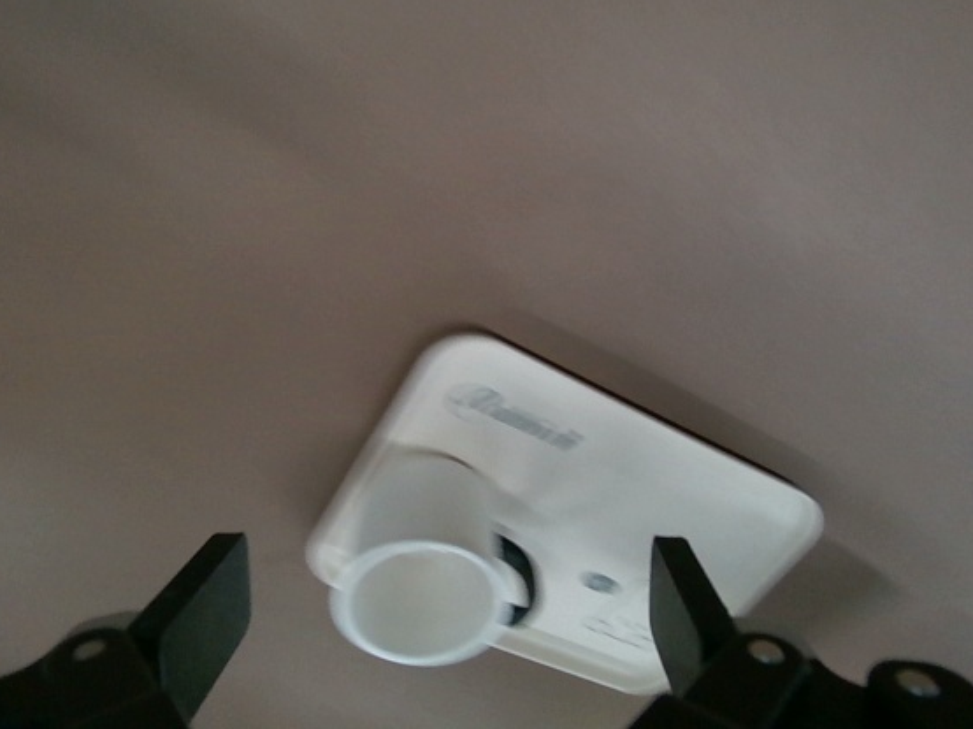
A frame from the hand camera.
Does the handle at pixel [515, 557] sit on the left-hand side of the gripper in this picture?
No
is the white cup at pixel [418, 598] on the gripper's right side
No
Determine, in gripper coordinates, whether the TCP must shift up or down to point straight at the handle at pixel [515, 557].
Down
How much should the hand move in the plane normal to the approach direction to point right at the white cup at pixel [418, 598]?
Left 35 millimetres, then down 135 millimetres
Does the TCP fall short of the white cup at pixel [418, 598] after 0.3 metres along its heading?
No
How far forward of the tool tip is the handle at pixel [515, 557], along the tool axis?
Roughly 300 millimetres
